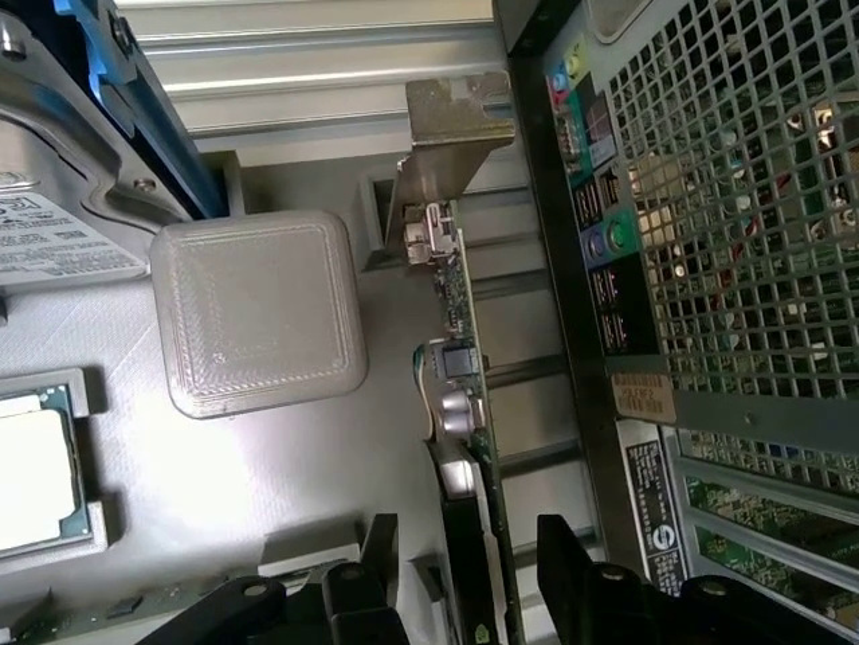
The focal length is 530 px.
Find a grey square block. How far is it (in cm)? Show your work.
Pixel: (262, 309)
Opposite edges: (159, 327), (356, 298)
Size in pixels = √((356 - 159)² + (327 - 298)²) = 199 px
Real size ≈ 2.7 cm
Depth = focal length × real size / size in pixels = 530 × 2.7 / 199 = 7.2 cm
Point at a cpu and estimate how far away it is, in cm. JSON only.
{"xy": [34, 462], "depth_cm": 17.6}
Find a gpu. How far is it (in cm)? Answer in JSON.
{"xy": [462, 363], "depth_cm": 13.6}
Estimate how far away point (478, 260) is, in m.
0.231
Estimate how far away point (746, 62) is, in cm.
13.0
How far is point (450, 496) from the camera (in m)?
0.133
